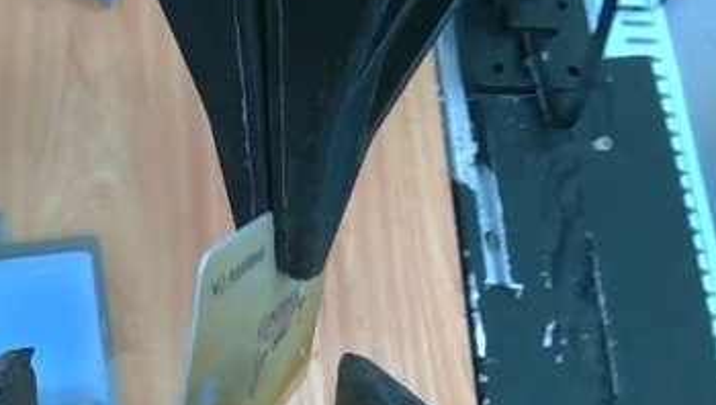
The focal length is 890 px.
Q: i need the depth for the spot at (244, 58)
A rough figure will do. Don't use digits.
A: thirteen centimetres
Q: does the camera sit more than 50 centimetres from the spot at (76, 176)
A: nope
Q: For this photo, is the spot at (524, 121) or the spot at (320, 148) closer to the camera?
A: the spot at (320, 148)
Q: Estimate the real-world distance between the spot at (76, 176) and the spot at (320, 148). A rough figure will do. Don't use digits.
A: twenty-nine centimetres
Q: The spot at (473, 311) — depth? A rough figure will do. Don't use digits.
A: forty-three centimetres
